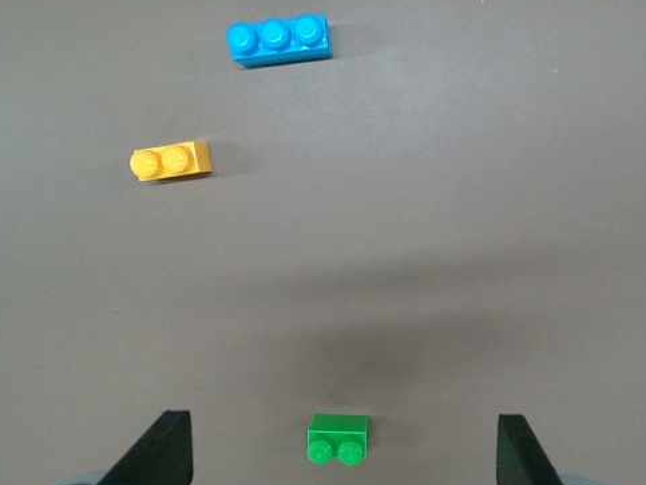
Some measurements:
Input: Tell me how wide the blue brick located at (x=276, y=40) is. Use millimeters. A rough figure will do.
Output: 48 mm.
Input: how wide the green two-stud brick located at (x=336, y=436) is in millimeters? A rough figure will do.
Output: 44 mm.
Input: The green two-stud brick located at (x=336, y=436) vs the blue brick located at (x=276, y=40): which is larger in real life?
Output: The blue brick.
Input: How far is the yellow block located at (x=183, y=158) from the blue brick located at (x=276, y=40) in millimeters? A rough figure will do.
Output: 143 mm.
